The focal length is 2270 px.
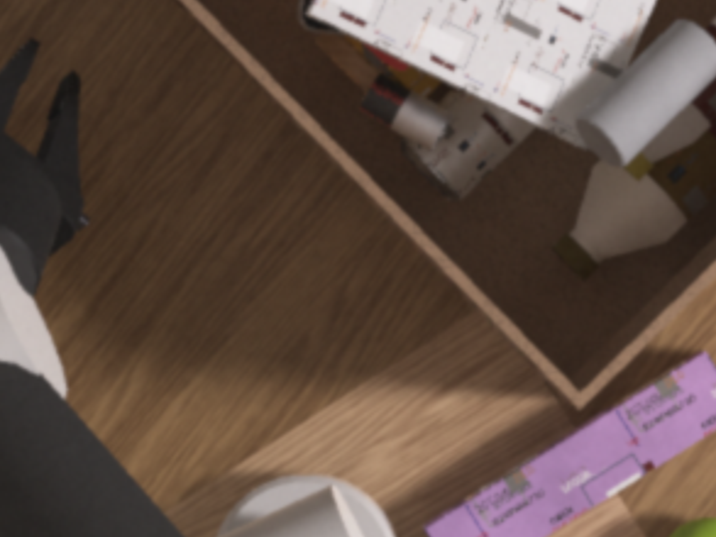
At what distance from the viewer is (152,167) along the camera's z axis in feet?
4.778

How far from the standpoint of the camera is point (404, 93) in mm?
1352

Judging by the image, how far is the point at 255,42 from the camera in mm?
1453

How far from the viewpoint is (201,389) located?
1450mm
